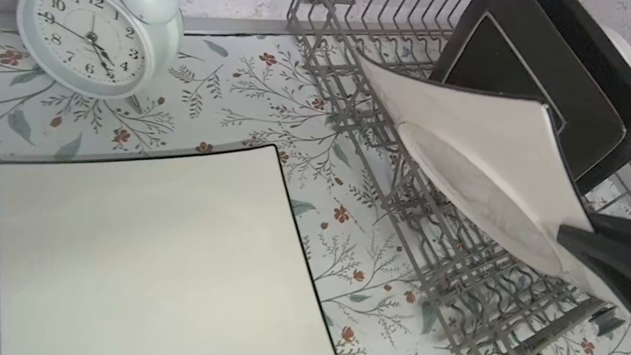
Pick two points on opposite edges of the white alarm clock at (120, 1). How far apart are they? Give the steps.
Real span ≈ 11.5 cm
Endpoints: (18, 1), (178, 1)
Span in the image = 178 − 18 = 160 px
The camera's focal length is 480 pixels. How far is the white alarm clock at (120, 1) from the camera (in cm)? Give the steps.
Depth = focal length × real span / span in the image = 480 × 11.5 / 160 = 34.5 cm
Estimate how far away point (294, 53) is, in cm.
57.7
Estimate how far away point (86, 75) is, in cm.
40.7
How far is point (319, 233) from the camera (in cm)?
45.8
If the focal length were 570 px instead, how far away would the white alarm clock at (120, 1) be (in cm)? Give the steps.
Depth = focal length × real span / span in the image = 570 × 11.5 / 160 = 41.0 cm
